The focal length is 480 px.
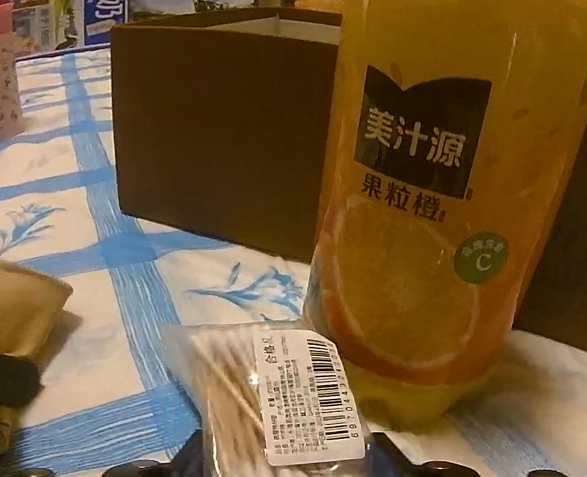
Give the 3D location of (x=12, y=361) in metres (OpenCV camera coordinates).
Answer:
(-0.105, 0.042, 0.158)

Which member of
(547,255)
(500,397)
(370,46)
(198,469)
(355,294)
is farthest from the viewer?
(547,255)

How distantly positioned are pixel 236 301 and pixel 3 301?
0.110 meters

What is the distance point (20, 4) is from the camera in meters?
0.748

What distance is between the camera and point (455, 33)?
0.384 feet

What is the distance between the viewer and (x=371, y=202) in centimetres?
14.8

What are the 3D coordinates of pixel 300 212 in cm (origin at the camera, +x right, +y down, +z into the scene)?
(0.3, -1.3, 25.4)

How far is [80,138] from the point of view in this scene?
0.414 m

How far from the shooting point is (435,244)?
0.464ft

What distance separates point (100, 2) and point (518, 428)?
38.32 inches

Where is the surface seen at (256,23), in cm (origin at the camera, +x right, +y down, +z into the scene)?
(-3.2, -19.4, 41.1)

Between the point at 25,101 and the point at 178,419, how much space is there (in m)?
0.526

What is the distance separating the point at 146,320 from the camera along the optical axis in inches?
8.54

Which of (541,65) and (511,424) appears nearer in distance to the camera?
(541,65)

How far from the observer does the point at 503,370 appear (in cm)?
21.2

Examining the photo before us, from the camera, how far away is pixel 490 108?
0.392 ft

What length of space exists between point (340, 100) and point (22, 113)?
47.0 cm

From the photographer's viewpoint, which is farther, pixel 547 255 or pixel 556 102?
pixel 547 255

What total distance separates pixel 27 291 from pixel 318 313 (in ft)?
0.385

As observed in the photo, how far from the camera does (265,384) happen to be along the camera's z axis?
0.134m

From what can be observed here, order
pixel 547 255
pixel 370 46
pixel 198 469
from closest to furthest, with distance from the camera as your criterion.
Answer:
pixel 198 469 → pixel 370 46 → pixel 547 255

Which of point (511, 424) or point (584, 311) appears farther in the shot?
point (584, 311)

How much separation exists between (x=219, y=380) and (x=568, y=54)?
13.7 cm
